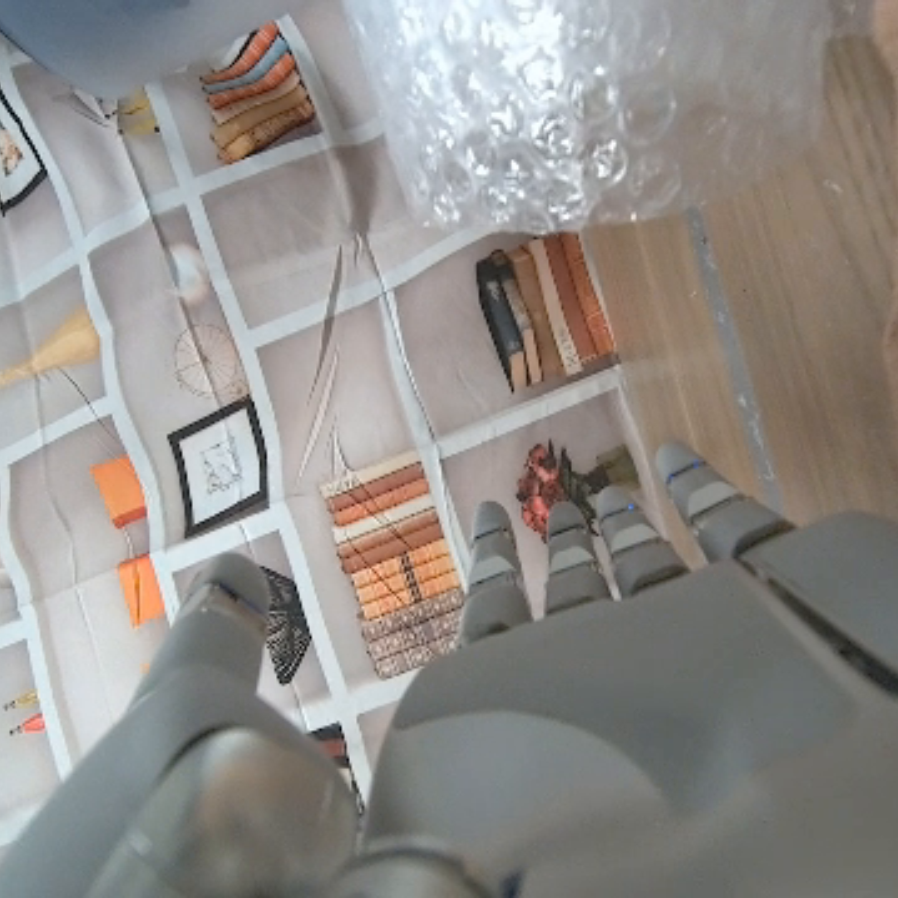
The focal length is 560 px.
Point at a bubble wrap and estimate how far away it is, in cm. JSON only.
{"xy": [584, 111], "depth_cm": 11.2}
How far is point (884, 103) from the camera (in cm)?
13.3
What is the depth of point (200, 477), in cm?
57.8
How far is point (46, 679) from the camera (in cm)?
58.6
